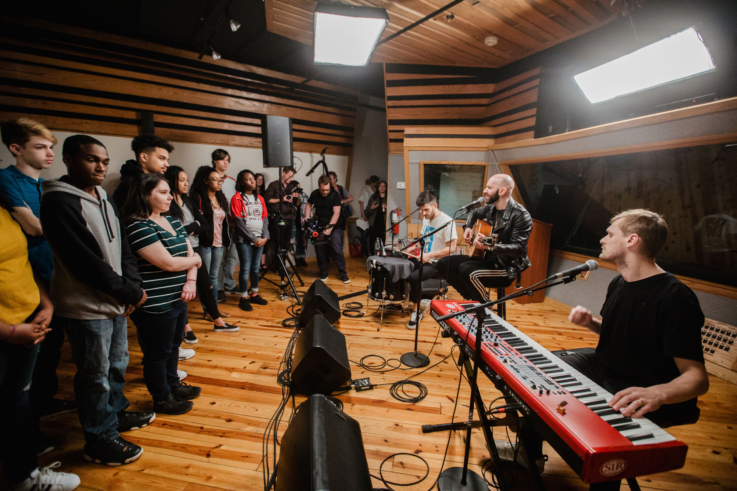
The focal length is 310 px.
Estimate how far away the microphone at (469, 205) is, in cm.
268.2
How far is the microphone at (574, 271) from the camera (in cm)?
128.3
